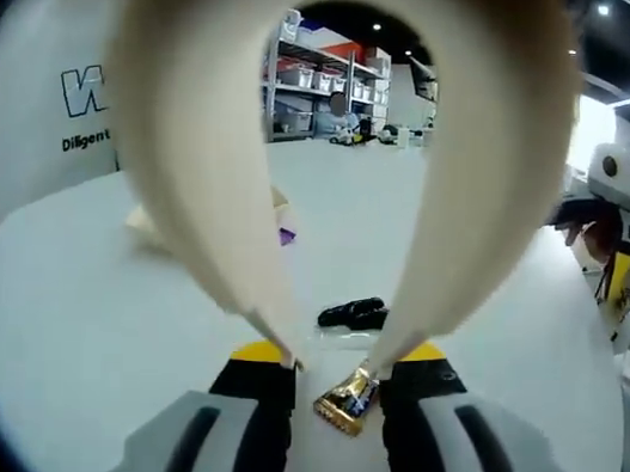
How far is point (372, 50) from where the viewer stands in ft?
12.818

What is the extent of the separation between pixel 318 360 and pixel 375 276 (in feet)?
0.334

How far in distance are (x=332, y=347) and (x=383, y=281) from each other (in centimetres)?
8.5

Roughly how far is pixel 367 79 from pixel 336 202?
4.548m

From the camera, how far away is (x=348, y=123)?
2.363m

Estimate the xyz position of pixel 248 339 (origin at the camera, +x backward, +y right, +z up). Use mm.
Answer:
(-150, -44, -67)

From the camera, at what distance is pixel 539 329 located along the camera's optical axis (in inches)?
5.33

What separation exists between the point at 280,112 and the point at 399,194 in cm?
289.4

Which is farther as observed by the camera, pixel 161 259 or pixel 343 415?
pixel 161 259

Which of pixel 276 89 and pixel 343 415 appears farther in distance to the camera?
pixel 276 89

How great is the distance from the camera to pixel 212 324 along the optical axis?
6.24 inches

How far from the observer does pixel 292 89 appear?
97.11 inches

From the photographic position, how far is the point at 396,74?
4.155 m

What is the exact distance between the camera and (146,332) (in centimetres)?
14.1

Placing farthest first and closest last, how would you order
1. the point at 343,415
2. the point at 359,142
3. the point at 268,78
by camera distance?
the point at 268,78, the point at 359,142, the point at 343,415

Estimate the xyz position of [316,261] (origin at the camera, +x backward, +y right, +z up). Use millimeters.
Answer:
(-238, 1, -24)

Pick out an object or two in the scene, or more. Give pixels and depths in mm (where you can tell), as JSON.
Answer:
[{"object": "gold-wrapped snack", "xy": [348, 399], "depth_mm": 104}, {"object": "black clip", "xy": [354, 314], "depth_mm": 157}, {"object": "white table", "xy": [93, 323]}, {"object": "tong", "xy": [214, 155]}]

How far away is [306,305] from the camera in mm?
183
